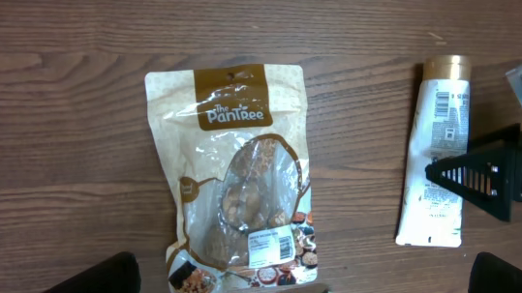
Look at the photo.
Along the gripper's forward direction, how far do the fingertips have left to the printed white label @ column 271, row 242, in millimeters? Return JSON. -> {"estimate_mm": 175}
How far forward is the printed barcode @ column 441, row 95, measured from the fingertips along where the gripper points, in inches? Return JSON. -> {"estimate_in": 10.0}
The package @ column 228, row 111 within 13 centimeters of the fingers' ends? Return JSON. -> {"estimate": false}
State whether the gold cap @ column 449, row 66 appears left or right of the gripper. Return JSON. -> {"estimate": "right"}
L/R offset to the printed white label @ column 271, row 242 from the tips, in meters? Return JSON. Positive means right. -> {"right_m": -0.028}
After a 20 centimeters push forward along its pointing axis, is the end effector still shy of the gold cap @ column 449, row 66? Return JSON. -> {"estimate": true}
